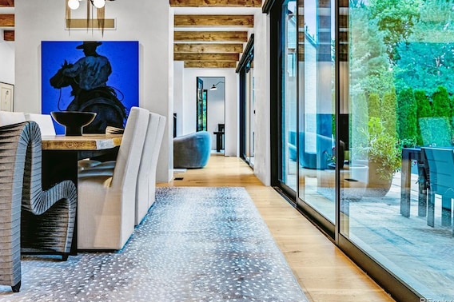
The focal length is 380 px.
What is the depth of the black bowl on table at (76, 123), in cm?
277.0
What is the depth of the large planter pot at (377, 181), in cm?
200.8
